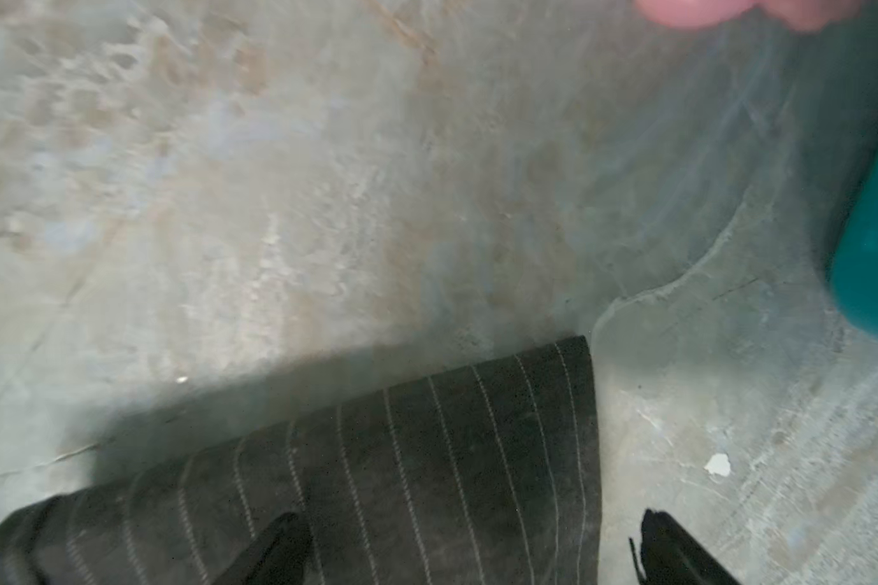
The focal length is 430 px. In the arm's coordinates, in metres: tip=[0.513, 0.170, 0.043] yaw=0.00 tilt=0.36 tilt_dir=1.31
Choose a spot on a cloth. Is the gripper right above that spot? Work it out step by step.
Cloth: at (404, 512)
Spot straight below the gripper: (460, 516)
Gap right in the image ≈ -0.013 m
Gap up in the image ≈ 0.002 m
Image right, in the arm's axes = (cos(yaw), sin(yaw)) = (cos(0.00), sin(0.00)) = (1.000, 0.000)
Image up, in the arm's axes = (-sin(yaw), cos(yaw)) = (0.000, 1.000)
Move = gap right × image right + gap up × image up = -0.013 × (1.000, 0.000) + 0.002 × (0.000, 1.000) = (-0.013, 0.002) m
Target = tip + move = (0.513, 0.170) + (-0.013, 0.002) = (0.500, 0.172) m
Distance to move = √((-0.013)² + 0.002²) = 0.013 m
Lined up (within 0.02 m)? 0.013 < 0.02, so yes
